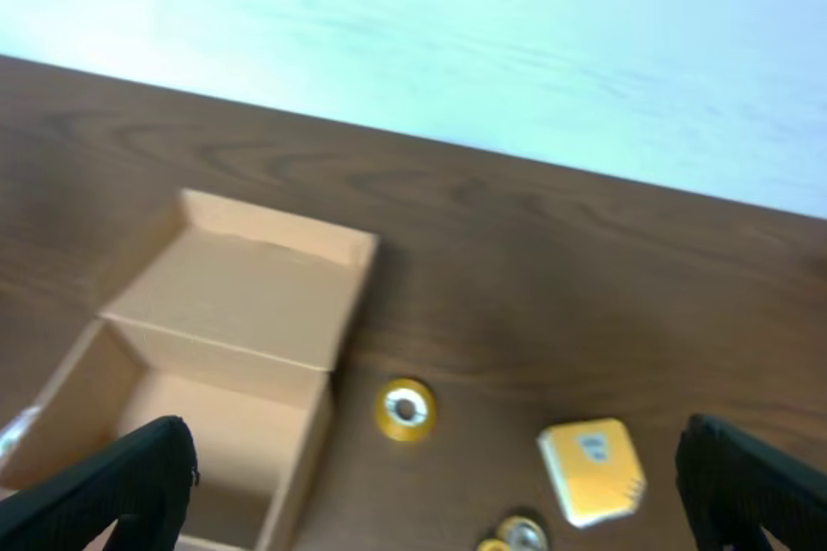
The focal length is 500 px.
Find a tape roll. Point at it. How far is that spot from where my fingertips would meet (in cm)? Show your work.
Where the fingertips would meet: pixel (430, 455), depth ≈ 9.5 cm
Tape roll: pixel (403, 427), depth ≈ 45.8 cm
Ahead = object depth - fingertip depth = 45.8 - 9.5 = 36.3 cm
Right of the fingertips ≈ -2.6 cm
Down from the fingertips ≈ 10.8 cm
Straight-line distance = sqrt(ahead^2 + right^2 + down^2) = sqrt(36.3^2 + (-2.6)^2 + 10.8^2) = 38.0 cm
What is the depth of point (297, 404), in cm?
46.4
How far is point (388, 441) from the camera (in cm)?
46.6
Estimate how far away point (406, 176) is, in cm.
65.3
